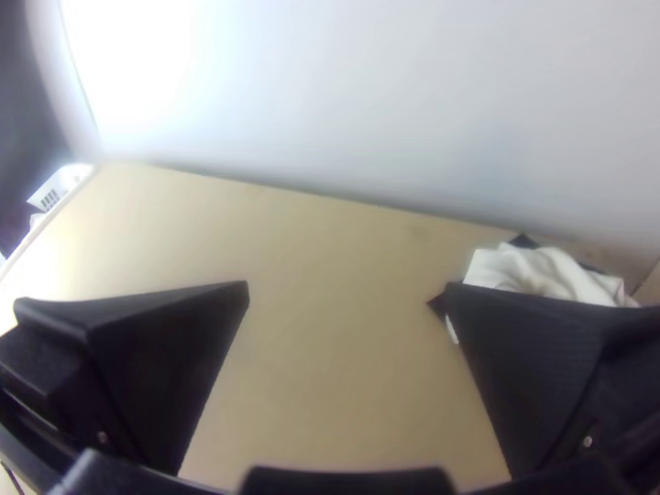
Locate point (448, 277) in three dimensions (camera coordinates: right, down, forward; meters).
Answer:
(0.155, 0.042, 0.394)

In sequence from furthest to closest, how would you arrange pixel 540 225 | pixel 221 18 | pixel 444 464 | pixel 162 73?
pixel 162 73 > pixel 540 225 > pixel 221 18 > pixel 444 464

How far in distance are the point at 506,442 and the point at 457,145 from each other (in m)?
0.496

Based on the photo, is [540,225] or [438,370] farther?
[540,225]

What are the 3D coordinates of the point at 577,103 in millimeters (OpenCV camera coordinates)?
(377, -209, 332)

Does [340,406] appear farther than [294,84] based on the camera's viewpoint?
No

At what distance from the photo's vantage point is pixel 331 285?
1.350 ft

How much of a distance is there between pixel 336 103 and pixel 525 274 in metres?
0.407

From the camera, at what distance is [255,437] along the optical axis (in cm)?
29.0

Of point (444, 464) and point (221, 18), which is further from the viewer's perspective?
point (221, 18)

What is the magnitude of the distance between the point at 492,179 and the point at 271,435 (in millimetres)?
515

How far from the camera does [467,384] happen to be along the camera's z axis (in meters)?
0.298

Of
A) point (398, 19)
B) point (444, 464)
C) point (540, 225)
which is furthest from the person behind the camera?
point (540, 225)

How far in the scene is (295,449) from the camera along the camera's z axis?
27.9 centimetres

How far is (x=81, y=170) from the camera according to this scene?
78.6cm

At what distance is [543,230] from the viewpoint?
1.714 feet

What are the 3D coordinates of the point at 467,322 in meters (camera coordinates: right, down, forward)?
(0.042, 0.024, 0.090)

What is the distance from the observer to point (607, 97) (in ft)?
0.976

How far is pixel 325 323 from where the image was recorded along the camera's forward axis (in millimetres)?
376

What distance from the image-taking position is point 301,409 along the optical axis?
1.013 feet

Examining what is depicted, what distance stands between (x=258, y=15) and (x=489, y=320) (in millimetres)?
567

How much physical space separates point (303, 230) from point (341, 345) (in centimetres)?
19.7

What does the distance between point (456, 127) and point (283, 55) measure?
1.053ft
